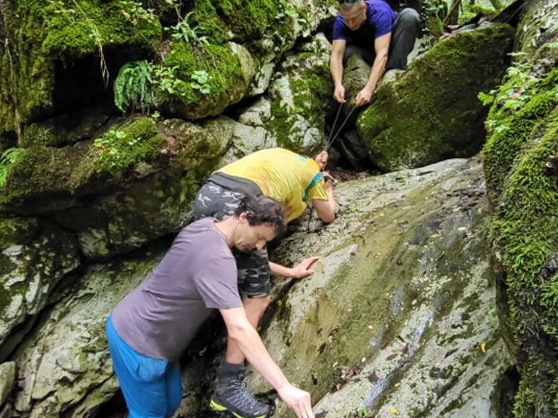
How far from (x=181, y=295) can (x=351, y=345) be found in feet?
4.66

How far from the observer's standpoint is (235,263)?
9.99 feet

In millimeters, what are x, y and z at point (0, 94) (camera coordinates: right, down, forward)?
(-3396, -1403, 5472)

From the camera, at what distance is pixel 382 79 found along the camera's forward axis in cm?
654

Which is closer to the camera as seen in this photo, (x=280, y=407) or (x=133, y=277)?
(x=280, y=407)

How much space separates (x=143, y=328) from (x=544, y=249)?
9.38 feet

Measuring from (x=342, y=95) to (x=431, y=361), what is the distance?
4602 mm

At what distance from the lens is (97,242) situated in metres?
5.53

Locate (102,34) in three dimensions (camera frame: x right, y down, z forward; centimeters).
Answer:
(-180, -177, 454)

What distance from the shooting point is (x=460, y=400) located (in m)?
2.73

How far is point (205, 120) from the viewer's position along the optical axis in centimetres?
520

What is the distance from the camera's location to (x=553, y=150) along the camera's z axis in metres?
2.13

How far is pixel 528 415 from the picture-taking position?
6.57 feet

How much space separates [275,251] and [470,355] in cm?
260

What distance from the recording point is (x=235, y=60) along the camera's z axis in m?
5.38

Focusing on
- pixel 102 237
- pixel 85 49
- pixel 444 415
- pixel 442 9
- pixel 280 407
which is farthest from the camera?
pixel 442 9

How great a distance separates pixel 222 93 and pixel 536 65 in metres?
3.13

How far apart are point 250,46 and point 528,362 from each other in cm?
510

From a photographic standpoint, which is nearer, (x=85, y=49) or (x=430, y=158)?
(x=85, y=49)

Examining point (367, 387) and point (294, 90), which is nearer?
point (367, 387)

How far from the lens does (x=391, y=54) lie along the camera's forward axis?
22.6ft

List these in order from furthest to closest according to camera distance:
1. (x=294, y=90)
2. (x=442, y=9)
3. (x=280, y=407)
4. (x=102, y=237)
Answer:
1. (x=442, y=9)
2. (x=294, y=90)
3. (x=102, y=237)
4. (x=280, y=407)

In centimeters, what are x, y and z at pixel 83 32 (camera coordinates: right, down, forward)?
(-196, -178, 449)
